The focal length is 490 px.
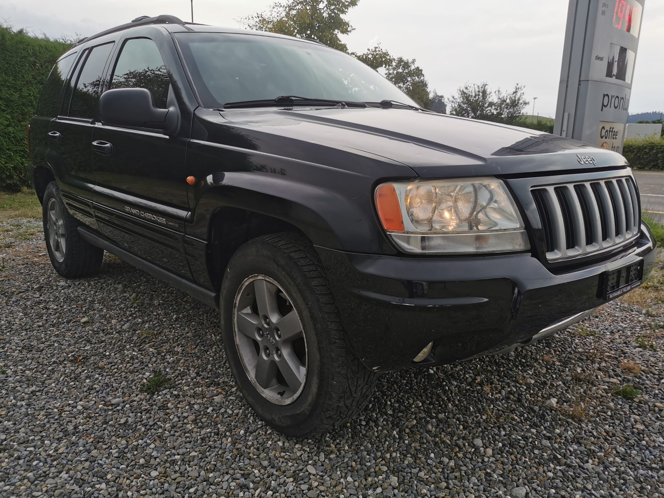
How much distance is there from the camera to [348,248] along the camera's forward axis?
67.4 inches

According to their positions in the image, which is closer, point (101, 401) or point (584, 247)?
point (584, 247)

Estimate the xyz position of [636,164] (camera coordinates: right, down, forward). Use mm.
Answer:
(13702, -3809, 22266)

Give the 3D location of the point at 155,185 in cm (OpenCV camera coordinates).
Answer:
(-95, -34, 265)

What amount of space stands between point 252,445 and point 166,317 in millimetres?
1677

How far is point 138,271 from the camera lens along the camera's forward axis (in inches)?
184

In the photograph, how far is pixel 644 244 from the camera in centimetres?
227

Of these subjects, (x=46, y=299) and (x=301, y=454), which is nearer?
(x=301, y=454)

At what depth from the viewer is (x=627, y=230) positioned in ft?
7.25

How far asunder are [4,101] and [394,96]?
28.9 ft

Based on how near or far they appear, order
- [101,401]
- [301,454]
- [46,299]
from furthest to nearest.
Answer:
1. [46,299]
2. [101,401]
3. [301,454]

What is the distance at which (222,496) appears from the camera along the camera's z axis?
186cm

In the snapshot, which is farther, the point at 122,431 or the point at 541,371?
the point at 541,371

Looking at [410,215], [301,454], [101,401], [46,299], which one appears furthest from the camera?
[46,299]

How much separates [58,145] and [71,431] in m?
2.52

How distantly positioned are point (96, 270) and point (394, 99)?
3017mm

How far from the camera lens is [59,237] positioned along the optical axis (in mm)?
4383

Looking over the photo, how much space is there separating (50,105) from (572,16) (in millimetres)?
5056

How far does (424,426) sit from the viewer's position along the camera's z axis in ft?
7.43

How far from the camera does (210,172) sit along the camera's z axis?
2240mm

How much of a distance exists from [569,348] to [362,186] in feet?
6.87

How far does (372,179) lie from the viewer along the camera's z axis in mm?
1689

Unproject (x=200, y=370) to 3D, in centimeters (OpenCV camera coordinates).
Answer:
(-74, 69, 280)
